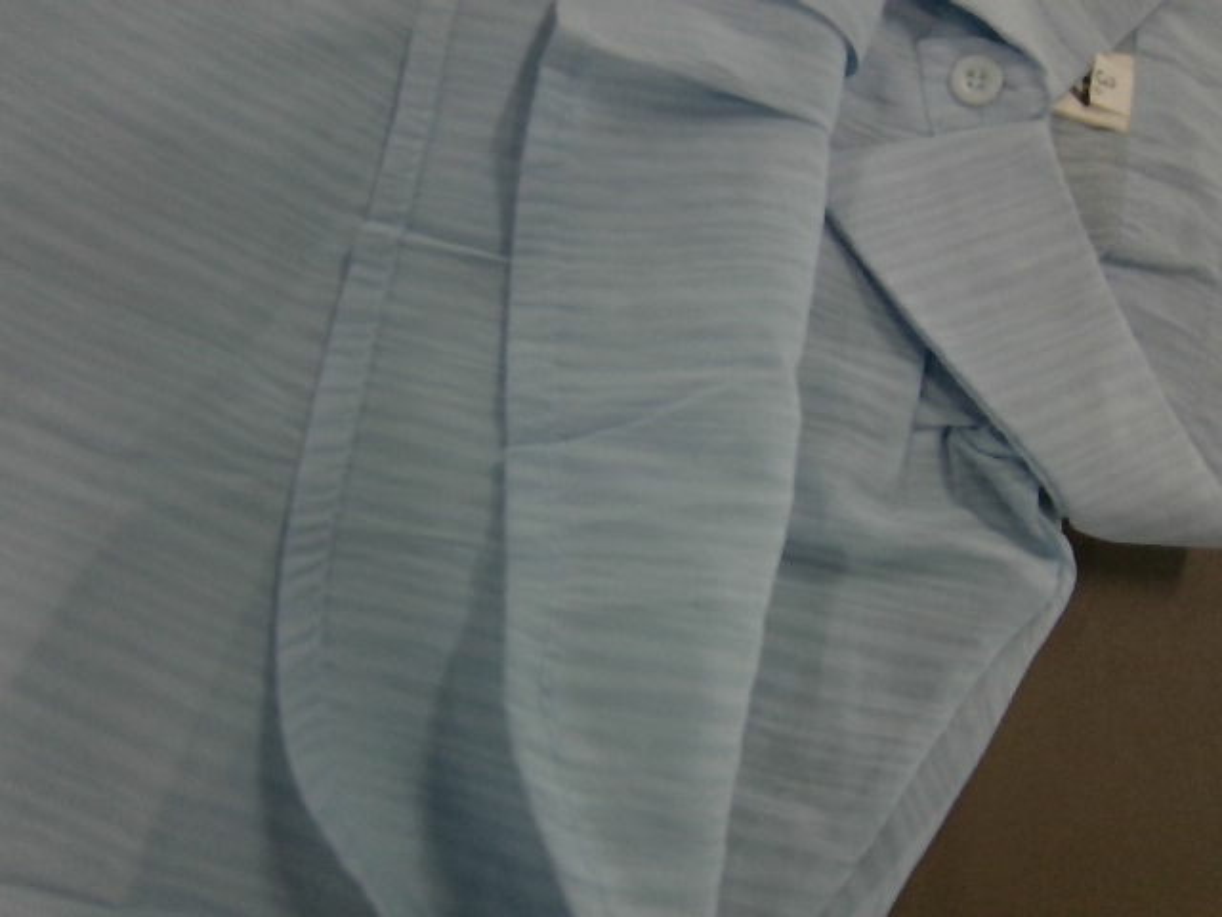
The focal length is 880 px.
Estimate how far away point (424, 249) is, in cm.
17.3
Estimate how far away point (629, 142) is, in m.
0.189
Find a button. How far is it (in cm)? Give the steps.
Position in the image: (976, 77)
Endpoints: (949, 81), (1003, 81)
Apparent span = 1003 - 949 = 54 px
True span ≈ 1.4 cm
Depth = focal length × true span / apparent span = 880 × 1.4 / 54 = 22.8 cm
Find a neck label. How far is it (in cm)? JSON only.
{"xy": [1095, 88], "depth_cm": 22.2}
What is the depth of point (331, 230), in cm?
17.0
